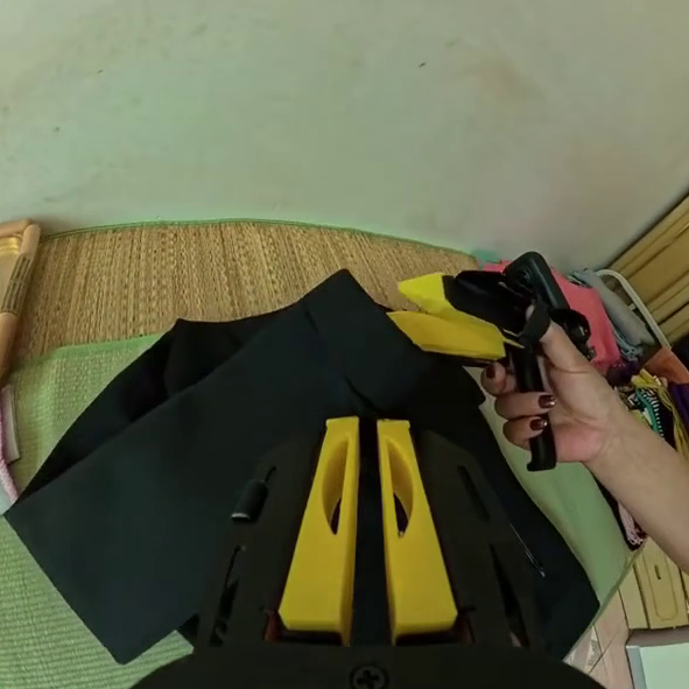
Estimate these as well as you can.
Q1. In the actual world, the spot at pixel (631, 635) is how far from the spot at pixel (604, 337) (cm)? No need to be exact. Format: JSON
A1. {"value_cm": 186}

Q2. Find the depth of the spot at pixel (604, 337). (Unit: cm) No need to be exact. Format: JSON
A2. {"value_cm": 77}

Q3. Find which of the spot at pixel (534, 416) and the spot at pixel (631, 635) lies farther from the camera. Format: JSON
A3. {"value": "spot at pixel (631, 635)"}

Q4. how far away is the spot at pixel (531, 526) from the camera in this shot
(Unit: cm) No need to be exact. Format: JSON
A4. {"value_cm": 43}

